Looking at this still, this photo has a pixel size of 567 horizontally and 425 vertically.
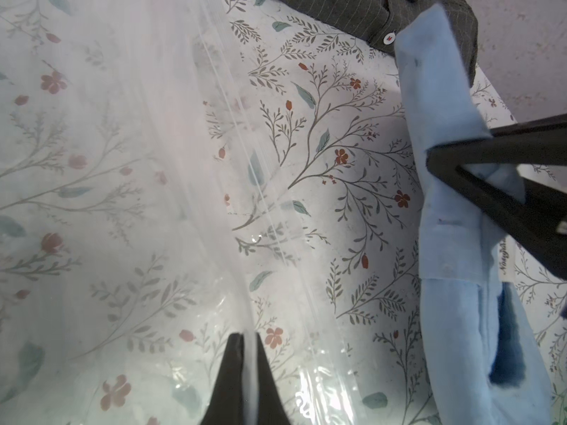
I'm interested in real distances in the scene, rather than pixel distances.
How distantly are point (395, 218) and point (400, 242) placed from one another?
2.1 cm

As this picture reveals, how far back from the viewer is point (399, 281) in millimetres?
221

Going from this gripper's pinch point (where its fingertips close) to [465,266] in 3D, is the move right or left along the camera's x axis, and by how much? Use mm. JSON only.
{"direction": "right", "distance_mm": 121}

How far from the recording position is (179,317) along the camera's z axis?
14.5cm

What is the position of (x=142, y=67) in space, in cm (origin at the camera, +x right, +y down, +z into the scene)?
(-11.1, -10.6, 17.1)

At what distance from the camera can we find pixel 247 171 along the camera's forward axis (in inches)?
7.37

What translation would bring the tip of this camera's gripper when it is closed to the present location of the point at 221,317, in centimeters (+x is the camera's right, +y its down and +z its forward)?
(-2.8, 1.7, 6.1)

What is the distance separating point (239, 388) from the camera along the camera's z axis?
6.2 cm

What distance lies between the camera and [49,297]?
0.394 feet

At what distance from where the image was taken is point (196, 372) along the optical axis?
14.2 centimetres

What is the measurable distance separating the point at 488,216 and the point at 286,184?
12.7 cm

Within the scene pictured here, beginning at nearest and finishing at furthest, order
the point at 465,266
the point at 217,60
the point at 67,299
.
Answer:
1. the point at 67,299
2. the point at 465,266
3. the point at 217,60

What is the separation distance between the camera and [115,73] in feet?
0.531

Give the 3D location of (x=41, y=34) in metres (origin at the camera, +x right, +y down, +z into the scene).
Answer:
(-0.174, -0.121, 0.147)

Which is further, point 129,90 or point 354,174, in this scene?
point 354,174

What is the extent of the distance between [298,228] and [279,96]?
0.114 m

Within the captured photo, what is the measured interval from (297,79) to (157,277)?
204 mm

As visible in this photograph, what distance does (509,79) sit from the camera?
430 millimetres

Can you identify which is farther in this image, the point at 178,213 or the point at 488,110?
the point at 488,110

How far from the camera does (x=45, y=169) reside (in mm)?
132

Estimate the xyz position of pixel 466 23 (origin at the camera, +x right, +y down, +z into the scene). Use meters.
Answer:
(0.229, -0.226, 0.339)

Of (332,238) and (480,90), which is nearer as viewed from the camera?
(332,238)

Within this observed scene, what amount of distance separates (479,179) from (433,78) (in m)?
0.067

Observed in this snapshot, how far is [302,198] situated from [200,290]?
0.104m

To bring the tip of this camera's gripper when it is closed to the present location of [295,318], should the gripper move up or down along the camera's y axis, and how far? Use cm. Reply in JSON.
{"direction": "down", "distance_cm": 2.2}

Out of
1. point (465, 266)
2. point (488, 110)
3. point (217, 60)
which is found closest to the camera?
point (465, 266)

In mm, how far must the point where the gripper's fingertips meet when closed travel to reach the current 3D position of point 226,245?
82
